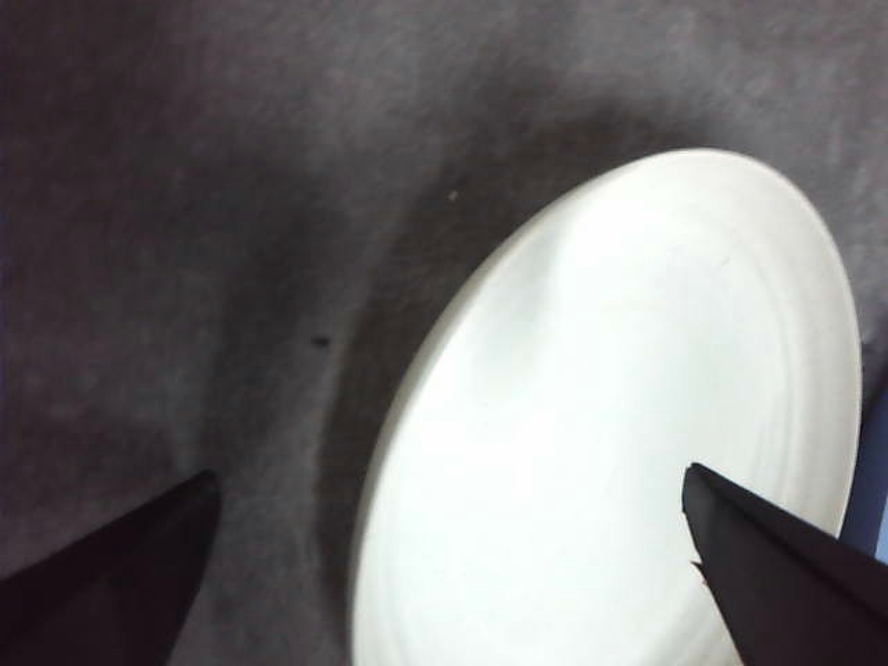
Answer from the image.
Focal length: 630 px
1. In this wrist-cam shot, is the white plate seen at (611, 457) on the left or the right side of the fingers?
right
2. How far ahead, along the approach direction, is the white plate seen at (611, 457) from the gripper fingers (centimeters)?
7 cm
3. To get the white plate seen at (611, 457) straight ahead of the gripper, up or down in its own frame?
down
